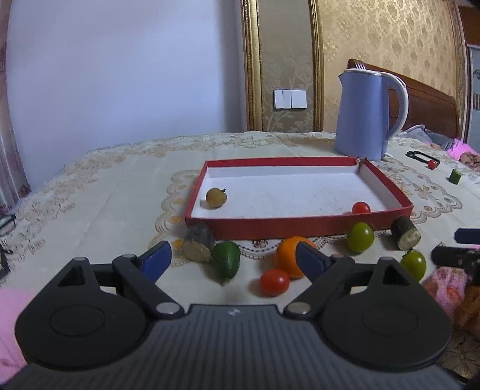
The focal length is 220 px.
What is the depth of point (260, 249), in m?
0.244
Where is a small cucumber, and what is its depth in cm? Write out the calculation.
Location: (225, 253)
Edges: (211, 259), (239, 261)
Apparent size = sqrt((239 - 211)^2 + (261 - 259)^2) = 28 px
True size ≈ 2.7 cm
Distance from the camera = focal length * true size / apparent size = 220 * 2.7 / 28 = 21.2 cm
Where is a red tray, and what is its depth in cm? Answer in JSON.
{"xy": [277, 196], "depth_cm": 34.1}
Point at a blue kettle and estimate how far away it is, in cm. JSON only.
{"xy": [364, 132], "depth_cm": 46.5}
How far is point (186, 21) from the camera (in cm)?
76.6
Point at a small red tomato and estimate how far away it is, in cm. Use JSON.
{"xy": [275, 280], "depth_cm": 18.1}
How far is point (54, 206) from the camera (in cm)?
34.2
